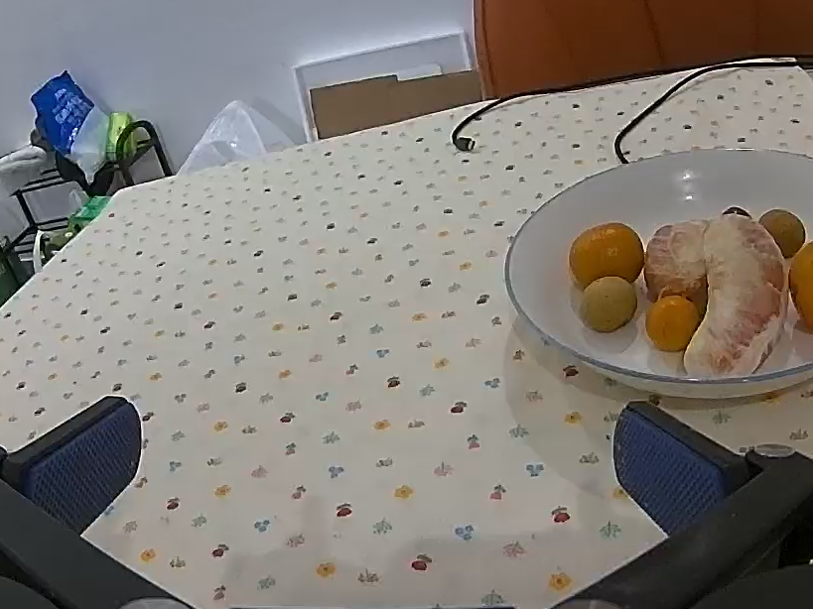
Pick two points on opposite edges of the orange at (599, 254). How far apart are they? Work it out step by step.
Actual span ≈ 3.8 cm
Edge pixels: (569, 259), (643, 249)
Span in pixels = √((643 − 569)² + (259 − 249)²) = 75 px
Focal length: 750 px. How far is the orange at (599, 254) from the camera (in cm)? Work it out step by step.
Depth = focal length × actual span / span in pixels = 750 × 3.8 / 75 = 38.0 cm
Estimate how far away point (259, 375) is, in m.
0.41
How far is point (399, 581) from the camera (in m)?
0.26
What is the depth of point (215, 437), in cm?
36.4
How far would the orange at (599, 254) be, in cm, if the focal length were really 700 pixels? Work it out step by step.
Depth = focal length × actual span / span in pixels = 700 × 3.8 / 75 = 35.5 cm
